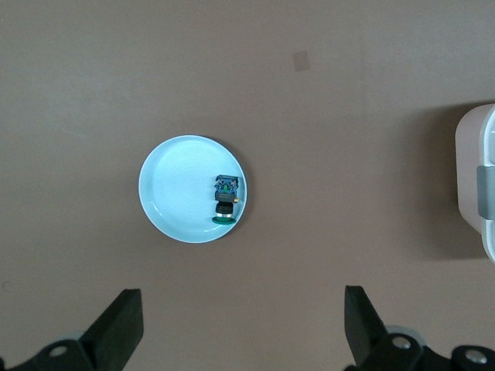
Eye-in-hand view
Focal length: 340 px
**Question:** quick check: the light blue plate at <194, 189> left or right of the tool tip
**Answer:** Left

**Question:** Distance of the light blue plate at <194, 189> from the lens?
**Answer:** Approx. 588 mm

